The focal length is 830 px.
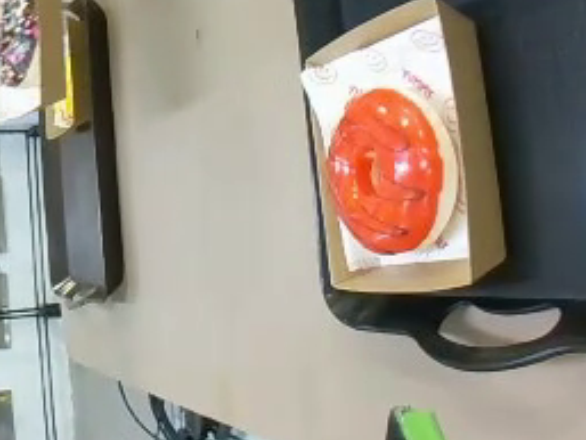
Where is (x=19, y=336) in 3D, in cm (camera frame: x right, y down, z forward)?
(-138.4, 60.3, 403.6)

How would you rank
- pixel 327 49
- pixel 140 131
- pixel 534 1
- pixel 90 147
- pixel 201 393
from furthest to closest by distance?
pixel 90 147
pixel 140 131
pixel 201 393
pixel 327 49
pixel 534 1

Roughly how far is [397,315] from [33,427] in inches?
155.64

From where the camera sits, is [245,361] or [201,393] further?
[201,393]

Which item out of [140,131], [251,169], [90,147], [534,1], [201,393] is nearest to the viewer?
[534,1]

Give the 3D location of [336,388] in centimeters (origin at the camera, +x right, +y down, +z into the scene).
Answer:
(3.2, 11.7, 56.9)

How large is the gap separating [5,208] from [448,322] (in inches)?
153.94

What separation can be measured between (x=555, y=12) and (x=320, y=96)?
15.8cm

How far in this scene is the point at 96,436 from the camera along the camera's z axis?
3.851 metres

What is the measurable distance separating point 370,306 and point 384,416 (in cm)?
8.3

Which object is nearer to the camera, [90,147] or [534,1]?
[534,1]

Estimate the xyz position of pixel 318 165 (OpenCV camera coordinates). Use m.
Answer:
(0.016, -0.033, 0.508)

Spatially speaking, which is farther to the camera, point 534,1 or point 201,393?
point 201,393

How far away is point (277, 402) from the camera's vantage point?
64.6 cm

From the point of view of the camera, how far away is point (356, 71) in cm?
45.5

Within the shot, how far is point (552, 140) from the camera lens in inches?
15.09

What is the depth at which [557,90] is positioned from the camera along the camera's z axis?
1.241 ft

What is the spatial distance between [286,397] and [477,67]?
0.321 m

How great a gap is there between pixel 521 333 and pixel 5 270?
3.951 meters

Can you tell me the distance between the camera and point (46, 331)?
13.465 feet

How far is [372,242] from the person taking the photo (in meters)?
0.445

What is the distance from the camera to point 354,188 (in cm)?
45.7

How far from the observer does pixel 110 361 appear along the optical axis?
39.95 inches
